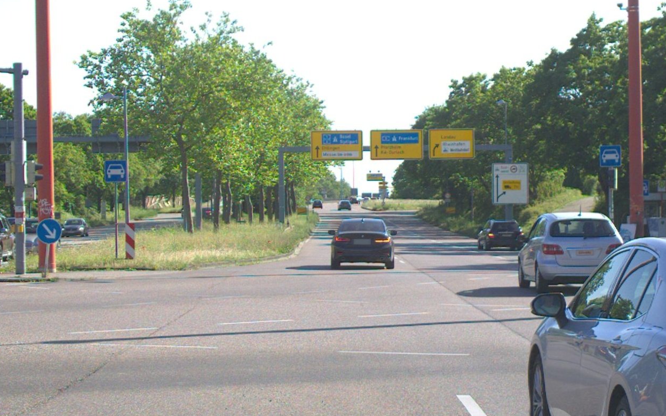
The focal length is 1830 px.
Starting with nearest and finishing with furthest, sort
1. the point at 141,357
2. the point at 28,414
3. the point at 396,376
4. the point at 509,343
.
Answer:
the point at 28,414
the point at 396,376
the point at 141,357
the point at 509,343

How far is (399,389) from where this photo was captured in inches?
637

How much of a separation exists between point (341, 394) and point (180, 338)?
22.5 ft

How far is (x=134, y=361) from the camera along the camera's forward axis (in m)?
18.9

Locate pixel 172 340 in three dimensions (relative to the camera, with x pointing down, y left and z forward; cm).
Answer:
(159, 193, 2197)

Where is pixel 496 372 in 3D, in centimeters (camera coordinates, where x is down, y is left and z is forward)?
(164, -164, 1829)

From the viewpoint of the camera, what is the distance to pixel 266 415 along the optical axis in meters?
14.1

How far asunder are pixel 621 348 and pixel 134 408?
5746 mm

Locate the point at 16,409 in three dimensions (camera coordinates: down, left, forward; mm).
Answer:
(1583, 2500, 14392)

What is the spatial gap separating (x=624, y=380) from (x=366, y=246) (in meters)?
41.6

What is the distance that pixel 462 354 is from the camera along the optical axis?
20.1 m

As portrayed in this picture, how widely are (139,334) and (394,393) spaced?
25.8 feet

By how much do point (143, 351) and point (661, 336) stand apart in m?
11.8

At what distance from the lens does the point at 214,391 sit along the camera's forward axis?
15857 mm

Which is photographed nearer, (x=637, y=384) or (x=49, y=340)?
(x=637, y=384)

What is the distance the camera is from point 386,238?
5097cm

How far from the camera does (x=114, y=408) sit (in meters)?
14.5

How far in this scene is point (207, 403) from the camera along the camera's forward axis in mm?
14971

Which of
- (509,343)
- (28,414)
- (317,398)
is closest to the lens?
(28,414)

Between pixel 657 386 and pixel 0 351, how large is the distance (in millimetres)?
12859

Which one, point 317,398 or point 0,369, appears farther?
point 0,369

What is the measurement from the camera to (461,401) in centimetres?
1520
